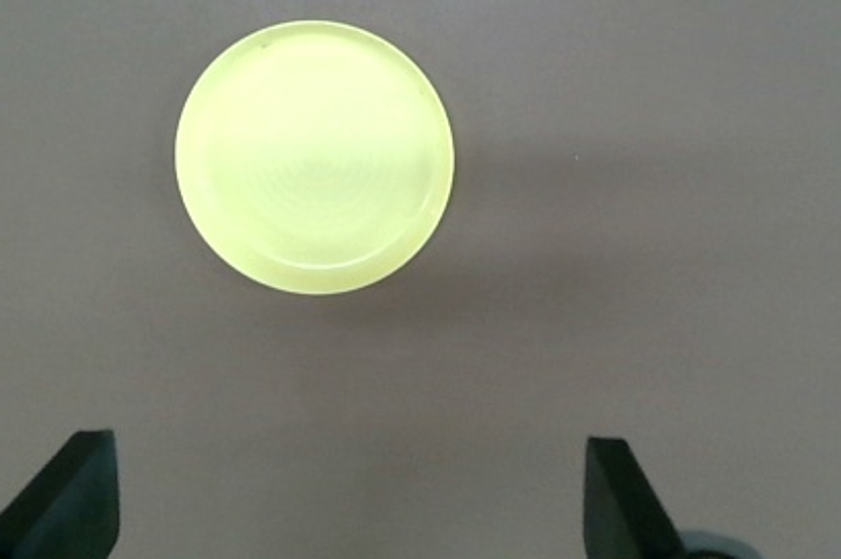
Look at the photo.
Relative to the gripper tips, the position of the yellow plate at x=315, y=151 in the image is higher.
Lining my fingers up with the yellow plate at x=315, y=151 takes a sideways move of 5cm left.
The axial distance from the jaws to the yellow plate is 39cm.
